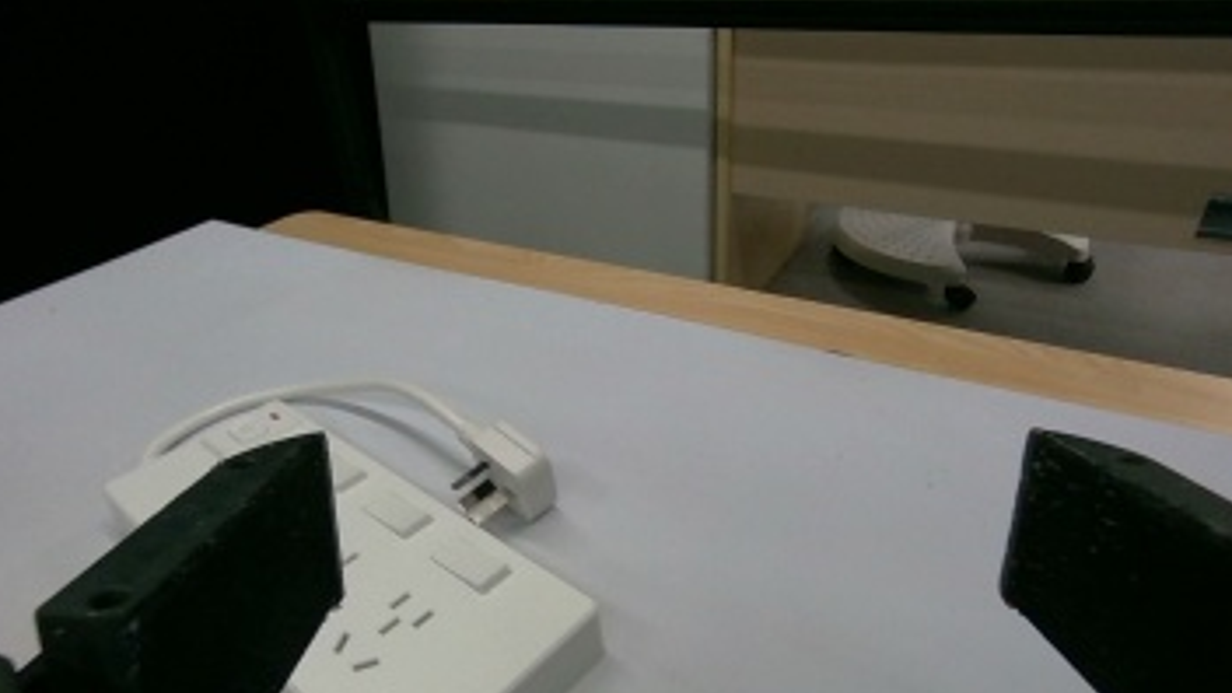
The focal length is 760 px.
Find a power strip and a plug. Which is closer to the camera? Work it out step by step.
Power strip: pixel (460, 642), depth: about 24.3 cm
Plug: pixel (509, 477), depth: about 30.7 cm
Comparison: 24.3 < 30.7
Answer: power strip
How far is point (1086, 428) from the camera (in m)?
0.357
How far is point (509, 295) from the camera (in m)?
0.512
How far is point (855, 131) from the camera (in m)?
1.400
